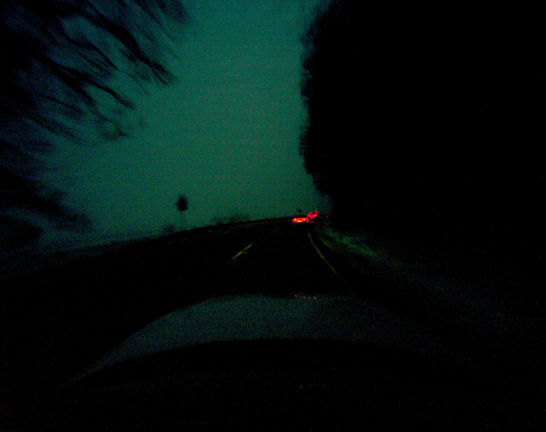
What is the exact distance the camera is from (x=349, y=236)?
13875 mm

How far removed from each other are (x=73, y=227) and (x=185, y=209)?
526 centimetres

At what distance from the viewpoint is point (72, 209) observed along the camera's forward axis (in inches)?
378

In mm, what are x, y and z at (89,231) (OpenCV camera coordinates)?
(-10523, 949, 11452)

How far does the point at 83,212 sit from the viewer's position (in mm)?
11651

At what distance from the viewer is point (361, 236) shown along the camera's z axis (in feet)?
42.1

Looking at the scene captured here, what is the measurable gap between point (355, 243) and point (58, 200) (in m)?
14.7

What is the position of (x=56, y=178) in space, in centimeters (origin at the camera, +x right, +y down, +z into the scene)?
(-811, -133, 751)

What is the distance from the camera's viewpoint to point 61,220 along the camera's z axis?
34.4ft

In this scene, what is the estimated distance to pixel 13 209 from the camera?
425 inches

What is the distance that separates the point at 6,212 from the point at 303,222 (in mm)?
26434

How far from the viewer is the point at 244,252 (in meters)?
8.46

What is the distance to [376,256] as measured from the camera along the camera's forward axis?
8.18 meters

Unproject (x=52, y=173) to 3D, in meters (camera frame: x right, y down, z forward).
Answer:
(-8.05, -1.46, 7.32)

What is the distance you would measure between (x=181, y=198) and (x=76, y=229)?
6063 mm

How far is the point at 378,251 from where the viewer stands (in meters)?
8.48

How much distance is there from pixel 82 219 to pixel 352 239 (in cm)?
1520

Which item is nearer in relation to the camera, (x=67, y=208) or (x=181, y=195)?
(x=67, y=208)

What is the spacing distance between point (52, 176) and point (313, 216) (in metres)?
38.1

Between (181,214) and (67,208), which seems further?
(181,214)
